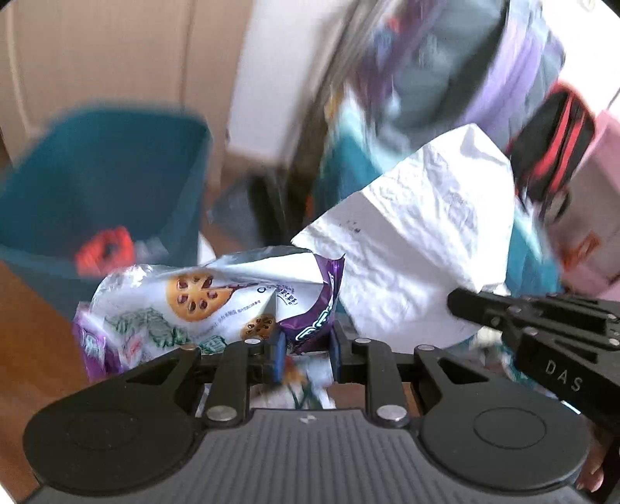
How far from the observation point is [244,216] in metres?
0.81

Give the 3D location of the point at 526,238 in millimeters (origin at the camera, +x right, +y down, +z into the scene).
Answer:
(518, -49, 540)

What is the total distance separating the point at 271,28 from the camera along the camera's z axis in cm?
54.0

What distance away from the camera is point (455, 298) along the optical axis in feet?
0.58

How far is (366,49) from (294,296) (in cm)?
61.2

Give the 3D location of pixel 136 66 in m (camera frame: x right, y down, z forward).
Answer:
(-0.411, -0.460, 0.491)

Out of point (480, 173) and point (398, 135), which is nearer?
point (480, 173)

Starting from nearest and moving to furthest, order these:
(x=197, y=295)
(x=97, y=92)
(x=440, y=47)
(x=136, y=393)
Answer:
(x=136, y=393) < (x=197, y=295) < (x=440, y=47) < (x=97, y=92)

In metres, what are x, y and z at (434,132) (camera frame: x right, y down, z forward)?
(0.245, -0.245, 0.484)

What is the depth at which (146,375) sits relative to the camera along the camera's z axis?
7.3 cm

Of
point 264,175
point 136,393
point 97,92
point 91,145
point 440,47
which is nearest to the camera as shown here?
point 136,393

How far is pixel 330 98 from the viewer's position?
60.7 centimetres

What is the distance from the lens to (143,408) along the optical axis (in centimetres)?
5.6

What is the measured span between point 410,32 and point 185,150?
44.3 cm

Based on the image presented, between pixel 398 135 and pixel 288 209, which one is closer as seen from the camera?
pixel 398 135

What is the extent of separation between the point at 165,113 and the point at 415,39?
0.43 metres

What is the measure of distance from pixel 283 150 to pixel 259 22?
416 mm

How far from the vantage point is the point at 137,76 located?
0.51 m

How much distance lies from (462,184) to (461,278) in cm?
6.1

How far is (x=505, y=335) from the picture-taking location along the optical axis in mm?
132

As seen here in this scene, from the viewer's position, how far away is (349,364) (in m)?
0.09

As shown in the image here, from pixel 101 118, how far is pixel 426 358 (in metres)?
0.44

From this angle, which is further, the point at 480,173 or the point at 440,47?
the point at 440,47
